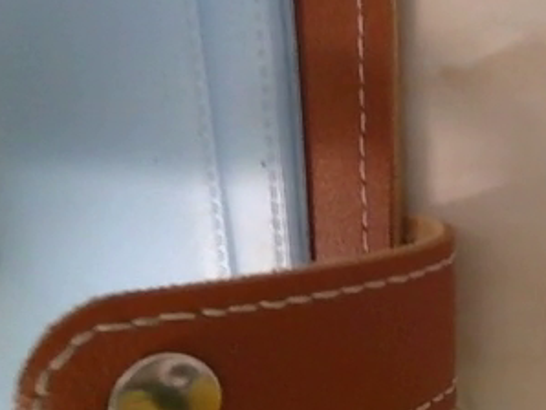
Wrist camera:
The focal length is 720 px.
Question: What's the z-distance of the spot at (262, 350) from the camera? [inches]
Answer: roughly 2.8 inches

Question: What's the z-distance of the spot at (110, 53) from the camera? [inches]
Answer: roughly 3.7 inches

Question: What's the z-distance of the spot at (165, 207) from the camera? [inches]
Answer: roughly 3.8 inches

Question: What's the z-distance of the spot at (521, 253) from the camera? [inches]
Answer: roughly 3.3 inches

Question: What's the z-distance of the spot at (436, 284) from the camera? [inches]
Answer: roughly 3.1 inches

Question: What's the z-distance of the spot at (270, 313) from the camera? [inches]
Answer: roughly 2.8 inches

